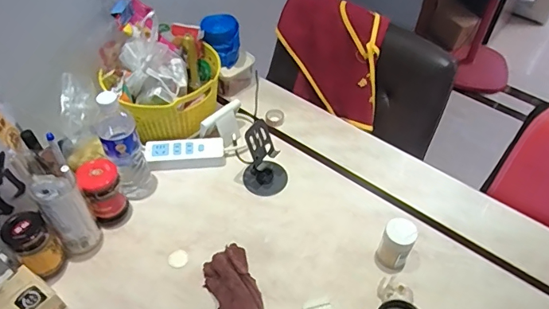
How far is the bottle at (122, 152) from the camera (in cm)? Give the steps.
Edge pixels: (102, 91), (142, 199)
True size: about 20.4 cm
Size in the image = sqrt((142 - 102)^2 + (199 - 91)^2) = 115 px
Focal length: about 450 px
Distance from the camera = focal length * true size / size in the image = 450 * 20.4 / 115 = 79.8 cm
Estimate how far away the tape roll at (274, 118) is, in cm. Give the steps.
Edge pixels: (264, 118), (284, 118)
True size: about 4.5 cm
Size in the image = 284 - 264 = 20 px
Distance from the camera = focal length * true size / size in the image = 450 * 4.5 / 20 = 101.2 cm
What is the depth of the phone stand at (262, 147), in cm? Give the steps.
Edge pixels: (254, 120), (282, 190)
True size: about 14.4 cm
Size in the image = sqrt((282 - 254)^2 + (190 - 120)^2) = 75 px
Distance from the camera = focal length * true size / size in the image = 450 * 14.4 / 75 = 86.4 cm
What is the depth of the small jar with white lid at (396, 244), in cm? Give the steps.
Edge pixels: (408, 219), (385, 268)
True size: about 9.1 cm
Size in the image = sqrt((408 - 385)^2 + (268 - 219)^2) = 54 px
Distance from the camera = focal length * true size / size in the image = 450 * 9.1 / 54 = 75.8 cm
